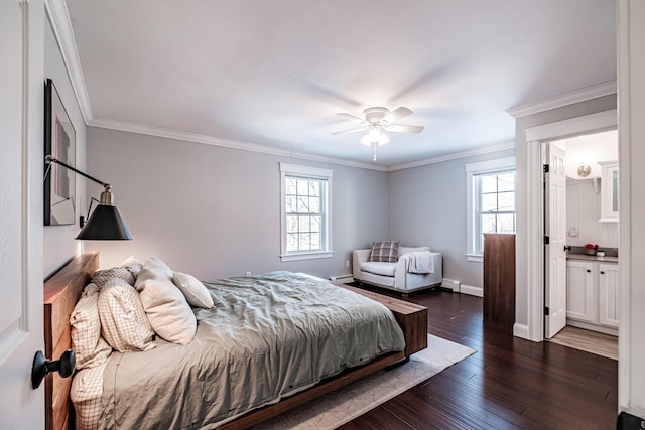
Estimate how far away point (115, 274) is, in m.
2.113
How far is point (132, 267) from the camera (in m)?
2.622
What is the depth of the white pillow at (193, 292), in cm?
230.9
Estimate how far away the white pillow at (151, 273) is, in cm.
221.5
